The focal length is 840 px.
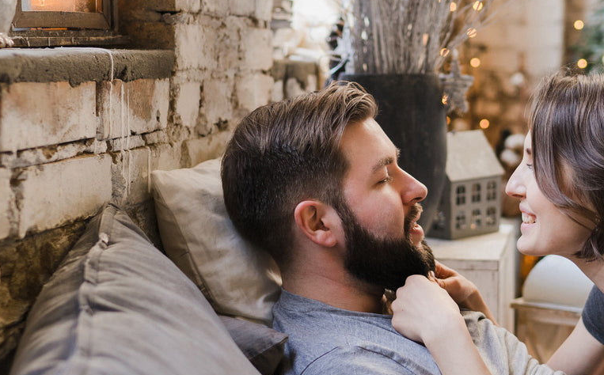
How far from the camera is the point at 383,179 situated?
161cm

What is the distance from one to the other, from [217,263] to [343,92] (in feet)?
1.35

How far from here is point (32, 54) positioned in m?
1.25

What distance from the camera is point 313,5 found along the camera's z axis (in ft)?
12.2

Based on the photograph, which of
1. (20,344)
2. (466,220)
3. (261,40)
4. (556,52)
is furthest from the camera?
(556,52)

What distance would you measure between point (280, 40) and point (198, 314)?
189cm

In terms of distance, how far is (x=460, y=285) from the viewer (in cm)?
186

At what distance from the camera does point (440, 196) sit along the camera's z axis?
2.47 metres

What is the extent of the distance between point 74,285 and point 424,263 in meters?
0.76

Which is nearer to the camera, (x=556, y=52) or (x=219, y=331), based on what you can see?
(x=219, y=331)

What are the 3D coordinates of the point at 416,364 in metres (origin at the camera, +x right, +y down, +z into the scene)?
(0.19, 0.30, 1.41)

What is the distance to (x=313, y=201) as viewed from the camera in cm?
158

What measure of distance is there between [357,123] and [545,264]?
1133 millimetres

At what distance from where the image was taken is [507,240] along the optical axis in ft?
9.12

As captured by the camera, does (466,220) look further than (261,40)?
Yes

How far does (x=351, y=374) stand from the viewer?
130cm

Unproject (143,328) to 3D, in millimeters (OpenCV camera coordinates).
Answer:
(-181, 162, 969)

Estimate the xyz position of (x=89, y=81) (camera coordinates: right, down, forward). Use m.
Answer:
(-0.36, -0.18, 1.42)

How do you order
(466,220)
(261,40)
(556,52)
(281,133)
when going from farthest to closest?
(556,52) → (466,220) → (261,40) → (281,133)

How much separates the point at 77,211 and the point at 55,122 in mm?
160

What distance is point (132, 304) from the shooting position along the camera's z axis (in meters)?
1.03

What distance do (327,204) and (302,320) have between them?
0.22 meters

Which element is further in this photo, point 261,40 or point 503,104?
point 503,104
